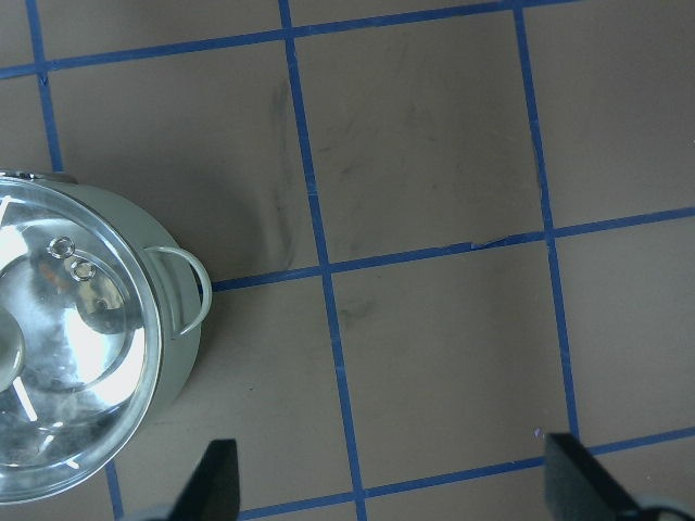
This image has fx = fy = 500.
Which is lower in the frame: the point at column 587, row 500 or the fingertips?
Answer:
The point at column 587, row 500.
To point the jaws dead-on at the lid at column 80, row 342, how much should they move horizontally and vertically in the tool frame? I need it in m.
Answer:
Left by 0.237 metres / down by 0.034 metres.
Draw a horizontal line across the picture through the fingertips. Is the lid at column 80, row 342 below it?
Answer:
No.
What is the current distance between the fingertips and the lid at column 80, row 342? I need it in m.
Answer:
Approximately 0.351 metres.
